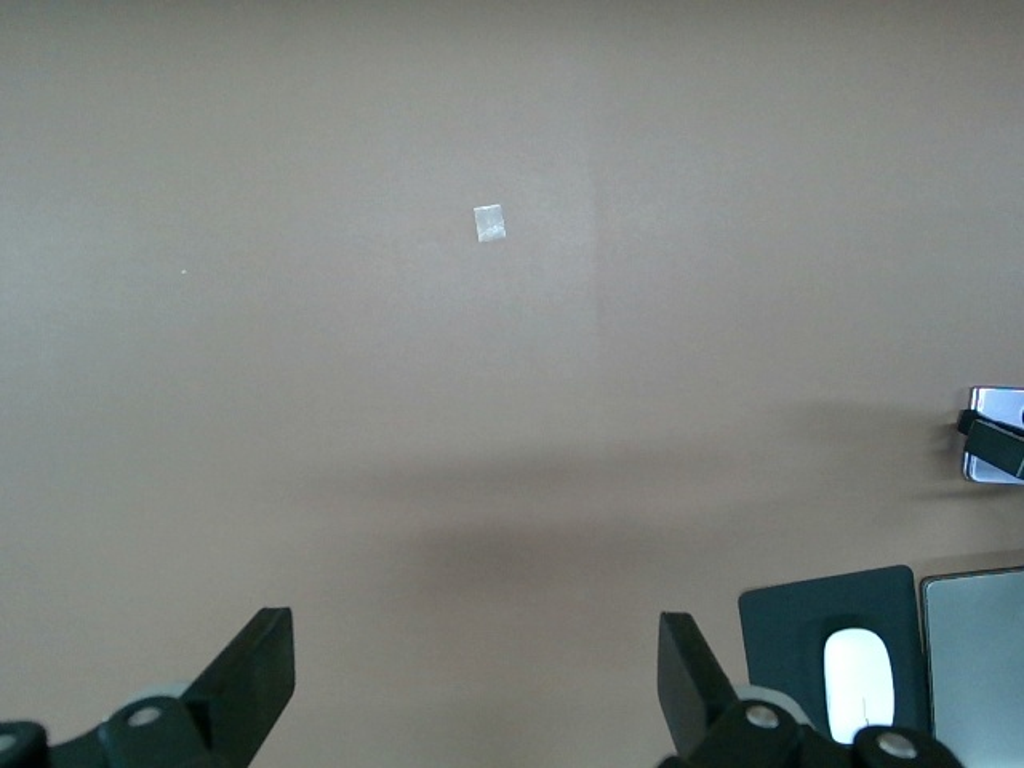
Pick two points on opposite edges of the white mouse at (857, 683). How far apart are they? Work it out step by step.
True span ≈ 6.0 cm
Endpoints: (824, 687), (891, 681)
Span in pixels = sqrt((891 - 824)^2 + (687 - 681)^2) = 67 px
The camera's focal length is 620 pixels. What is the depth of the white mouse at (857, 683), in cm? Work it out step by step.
Distance from the camera = focal length * true span / span in pixels = 620 * 6.0 / 67 = 55.5 cm
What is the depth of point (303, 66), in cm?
53.2
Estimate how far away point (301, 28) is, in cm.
52.9
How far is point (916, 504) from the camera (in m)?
0.56
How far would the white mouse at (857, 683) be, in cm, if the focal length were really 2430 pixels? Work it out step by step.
Distance from the camera = focal length * true span / span in pixels = 2430 * 6.0 / 67 = 217.6 cm
